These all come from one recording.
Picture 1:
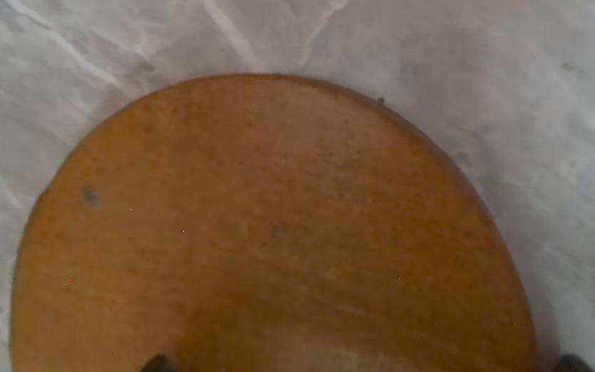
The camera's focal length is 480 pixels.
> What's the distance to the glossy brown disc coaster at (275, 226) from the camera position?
9.5 cm
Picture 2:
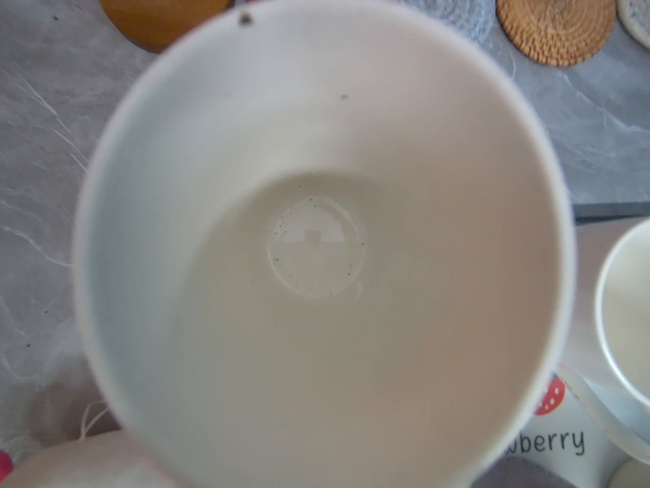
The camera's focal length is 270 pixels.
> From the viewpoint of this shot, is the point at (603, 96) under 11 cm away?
no
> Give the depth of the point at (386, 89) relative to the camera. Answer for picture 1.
9.5 cm
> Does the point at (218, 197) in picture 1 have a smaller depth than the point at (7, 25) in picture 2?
yes
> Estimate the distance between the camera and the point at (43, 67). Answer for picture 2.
21.4 cm
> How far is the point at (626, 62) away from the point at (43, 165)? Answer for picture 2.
50.4 cm
